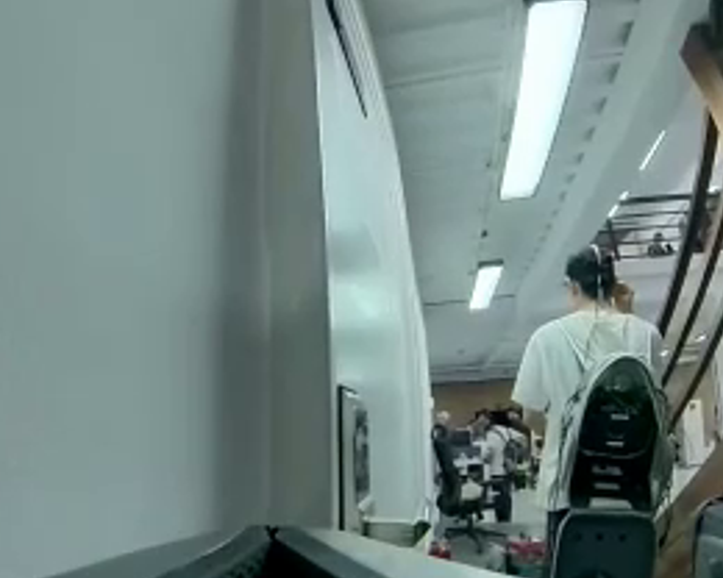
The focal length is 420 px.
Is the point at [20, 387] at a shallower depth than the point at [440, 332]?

yes

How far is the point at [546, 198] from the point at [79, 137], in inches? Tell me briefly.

My estimate is 137.2 inches.

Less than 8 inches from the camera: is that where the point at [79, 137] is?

yes

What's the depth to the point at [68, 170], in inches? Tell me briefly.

About 3.6 inches.

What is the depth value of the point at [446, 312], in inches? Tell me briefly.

I'd say 168.0 inches.

